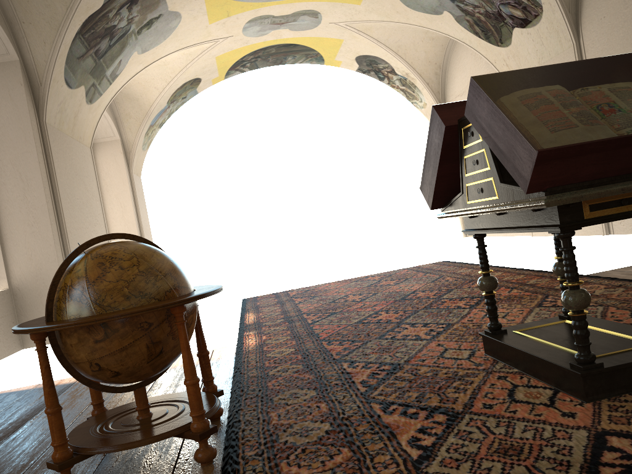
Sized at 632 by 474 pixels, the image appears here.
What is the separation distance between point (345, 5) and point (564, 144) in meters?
14.2

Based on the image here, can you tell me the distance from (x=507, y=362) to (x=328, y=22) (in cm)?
1488

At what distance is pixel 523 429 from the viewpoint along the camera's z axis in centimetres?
285

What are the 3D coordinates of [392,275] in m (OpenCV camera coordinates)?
(1.56, 0.57, 11.22)

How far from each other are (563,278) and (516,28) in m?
10.8

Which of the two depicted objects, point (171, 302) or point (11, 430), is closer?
point (171, 302)

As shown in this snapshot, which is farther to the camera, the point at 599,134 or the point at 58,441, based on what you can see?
the point at 58,441

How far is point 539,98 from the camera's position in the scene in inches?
120

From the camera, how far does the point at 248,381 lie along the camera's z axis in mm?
4803

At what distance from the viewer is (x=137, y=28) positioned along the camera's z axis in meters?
12.5

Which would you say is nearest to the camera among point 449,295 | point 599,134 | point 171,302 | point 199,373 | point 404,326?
point 599,134

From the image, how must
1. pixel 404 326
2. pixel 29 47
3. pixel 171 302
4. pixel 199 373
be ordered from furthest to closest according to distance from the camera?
pixel 29 47 → pixel 404 326 → pixel 199 373 → pixel 171 302

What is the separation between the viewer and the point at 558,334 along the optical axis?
3.90 meters

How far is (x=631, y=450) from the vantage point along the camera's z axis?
8.00 ft

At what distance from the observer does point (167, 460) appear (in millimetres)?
3359

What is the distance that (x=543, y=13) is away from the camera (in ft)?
39.6

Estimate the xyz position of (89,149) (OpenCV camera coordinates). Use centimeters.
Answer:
(-556, -243, 1342)

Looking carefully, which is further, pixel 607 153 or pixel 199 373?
pixel 199 373

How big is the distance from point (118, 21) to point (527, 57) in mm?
9582

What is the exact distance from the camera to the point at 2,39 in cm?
967

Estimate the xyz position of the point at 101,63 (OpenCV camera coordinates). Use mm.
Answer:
(-4807, -4126, 12266)

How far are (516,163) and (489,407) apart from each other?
1.42m

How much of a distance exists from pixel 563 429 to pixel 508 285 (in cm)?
492
